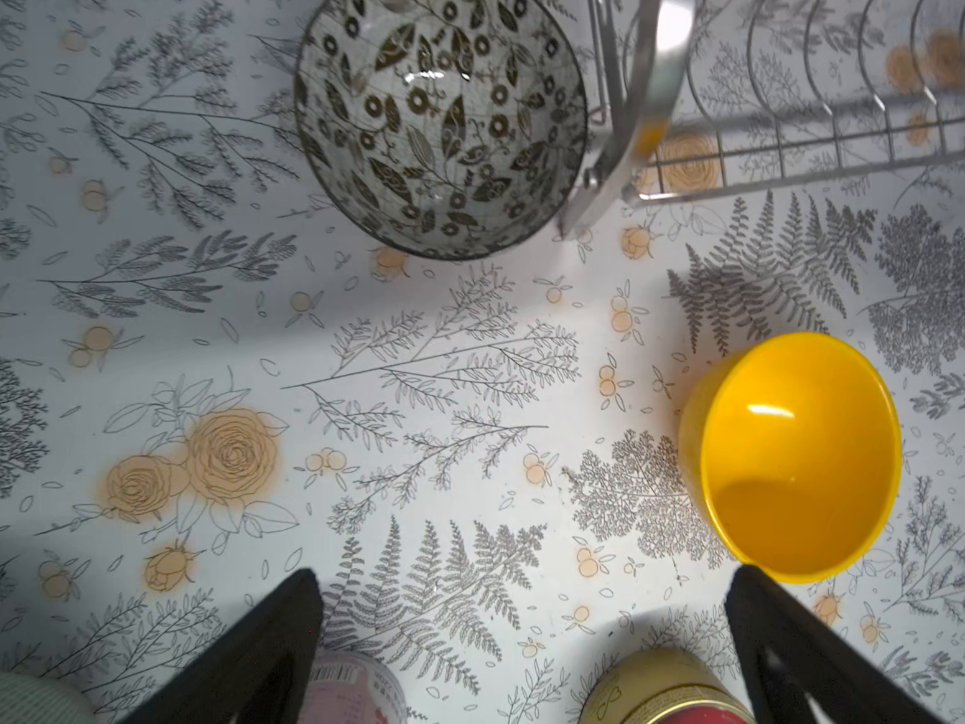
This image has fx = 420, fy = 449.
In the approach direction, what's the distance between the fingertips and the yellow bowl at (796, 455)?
5.2 inches

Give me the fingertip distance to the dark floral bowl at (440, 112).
8.2 inches

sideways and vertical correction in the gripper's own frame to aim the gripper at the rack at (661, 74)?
1.6 inches to the right, 3.9 inches up

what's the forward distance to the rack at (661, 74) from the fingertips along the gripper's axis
3.0 inches

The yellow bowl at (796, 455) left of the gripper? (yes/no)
no

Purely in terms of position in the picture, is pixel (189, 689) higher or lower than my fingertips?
lower

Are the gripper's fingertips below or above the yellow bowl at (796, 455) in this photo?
below

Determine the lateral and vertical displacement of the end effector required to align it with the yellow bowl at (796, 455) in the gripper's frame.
6.4 inches to the right, 3.1 inches down

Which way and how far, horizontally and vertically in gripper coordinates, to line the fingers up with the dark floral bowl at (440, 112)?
1.6 inches to the left, 3.6 inches up

